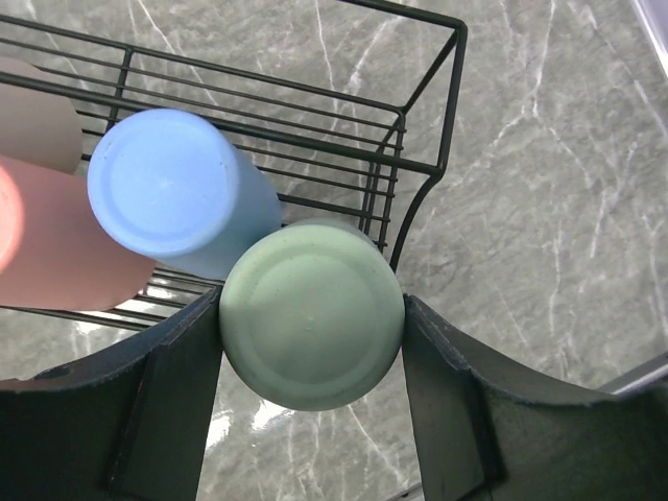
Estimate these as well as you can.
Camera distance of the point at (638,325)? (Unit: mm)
About 475 millimeters from the camera.
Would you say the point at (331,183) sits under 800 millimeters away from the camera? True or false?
true
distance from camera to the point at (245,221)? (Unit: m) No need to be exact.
0.18 meters from the camera.
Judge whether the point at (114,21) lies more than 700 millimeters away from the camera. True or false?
false
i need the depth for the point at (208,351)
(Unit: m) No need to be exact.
0.12 meters or so.
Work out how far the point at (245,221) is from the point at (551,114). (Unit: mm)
Looks like 448 millimeters.
